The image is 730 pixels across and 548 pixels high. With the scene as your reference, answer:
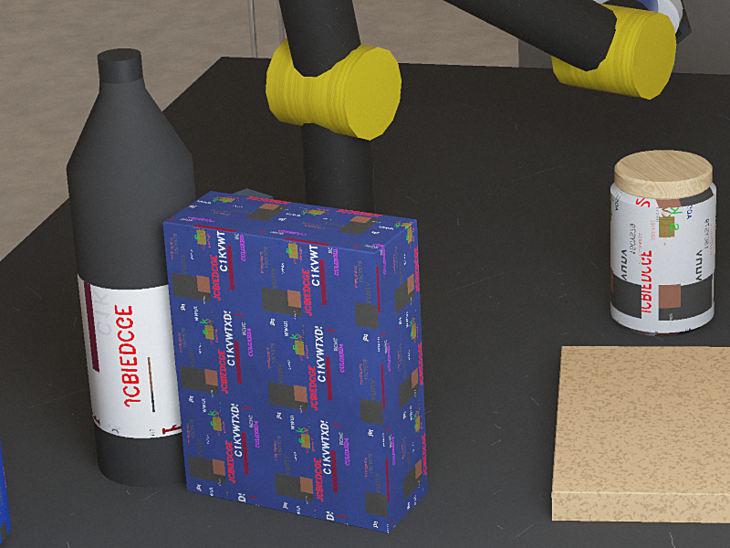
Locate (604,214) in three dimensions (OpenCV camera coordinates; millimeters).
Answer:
(223, -56, 1980)

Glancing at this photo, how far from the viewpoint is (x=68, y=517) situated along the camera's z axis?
149.6cm

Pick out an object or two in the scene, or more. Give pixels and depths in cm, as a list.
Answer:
- bottle [129, 272]: 146.6 cm
- box [299, 357]: 143.1 cm

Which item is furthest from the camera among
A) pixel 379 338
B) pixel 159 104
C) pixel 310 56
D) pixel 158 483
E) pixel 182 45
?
pixel 182 45

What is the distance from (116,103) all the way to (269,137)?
783 millimetres

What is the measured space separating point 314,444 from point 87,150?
0.834ft

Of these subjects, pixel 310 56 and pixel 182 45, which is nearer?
pixel 310 56

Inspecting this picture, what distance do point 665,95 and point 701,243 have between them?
2.030 ft

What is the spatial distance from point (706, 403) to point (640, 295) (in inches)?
6.78

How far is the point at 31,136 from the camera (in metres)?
4.21

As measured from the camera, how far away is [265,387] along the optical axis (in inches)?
57.26

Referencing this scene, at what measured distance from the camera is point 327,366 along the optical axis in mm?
1424

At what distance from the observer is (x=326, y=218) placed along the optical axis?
4.698 ft

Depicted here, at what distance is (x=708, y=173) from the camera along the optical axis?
66.54 inches

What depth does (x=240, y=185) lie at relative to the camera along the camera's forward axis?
2.10m

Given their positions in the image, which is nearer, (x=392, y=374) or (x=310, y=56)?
(x=392, y=374)

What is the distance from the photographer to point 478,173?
2.10 m

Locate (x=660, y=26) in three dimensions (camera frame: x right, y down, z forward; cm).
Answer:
(26.4, -22.1, 189.8)
